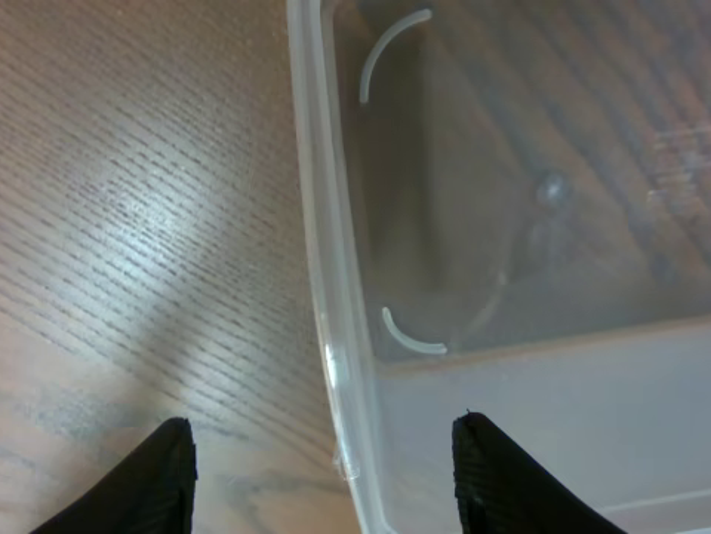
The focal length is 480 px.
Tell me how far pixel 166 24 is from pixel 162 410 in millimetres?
169

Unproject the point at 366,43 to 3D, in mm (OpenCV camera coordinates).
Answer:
(4, -81, 174)

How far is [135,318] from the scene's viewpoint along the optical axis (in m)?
0.21

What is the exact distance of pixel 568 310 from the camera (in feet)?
0.76

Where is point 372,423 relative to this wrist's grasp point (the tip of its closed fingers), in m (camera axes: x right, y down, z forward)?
(0.011, 0.047, 0.154)

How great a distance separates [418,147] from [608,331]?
138 millimetres

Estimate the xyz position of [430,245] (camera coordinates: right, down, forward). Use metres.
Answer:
(0.032, -0.009, 0.210)

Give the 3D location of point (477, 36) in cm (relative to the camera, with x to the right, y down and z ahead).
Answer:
(4.5, -8.5, 17.7)

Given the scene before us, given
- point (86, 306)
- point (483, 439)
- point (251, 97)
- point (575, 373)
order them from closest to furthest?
point (483, 439)
point (251, 97)
point (86, 306)
point (575, 373)

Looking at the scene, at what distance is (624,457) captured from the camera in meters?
0.28

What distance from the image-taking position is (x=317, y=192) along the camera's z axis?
0.20 meters

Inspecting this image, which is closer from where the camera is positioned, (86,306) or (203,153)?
(203,153)

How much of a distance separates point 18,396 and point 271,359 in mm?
119

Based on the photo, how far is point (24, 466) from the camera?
0.776 ft

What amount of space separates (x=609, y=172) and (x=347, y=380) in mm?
150

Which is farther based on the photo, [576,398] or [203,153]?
[576,398]

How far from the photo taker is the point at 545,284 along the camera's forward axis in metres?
0.23

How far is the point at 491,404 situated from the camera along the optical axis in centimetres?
25.2

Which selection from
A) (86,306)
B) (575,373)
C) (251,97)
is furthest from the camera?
(575,373)

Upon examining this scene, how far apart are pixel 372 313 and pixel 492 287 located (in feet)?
0.19

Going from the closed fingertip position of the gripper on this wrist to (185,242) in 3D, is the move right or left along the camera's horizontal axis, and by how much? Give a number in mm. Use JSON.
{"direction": "left", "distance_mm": 67}

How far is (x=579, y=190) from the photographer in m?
0.21

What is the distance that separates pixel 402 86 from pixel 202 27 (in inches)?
2.92

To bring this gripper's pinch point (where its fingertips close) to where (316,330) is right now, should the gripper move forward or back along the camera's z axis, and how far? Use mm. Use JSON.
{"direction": "forward", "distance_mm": 126}

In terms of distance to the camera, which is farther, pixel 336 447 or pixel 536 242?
pixel 336 447

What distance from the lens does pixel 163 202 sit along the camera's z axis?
189mm

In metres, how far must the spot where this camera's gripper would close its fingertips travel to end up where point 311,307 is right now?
0.12
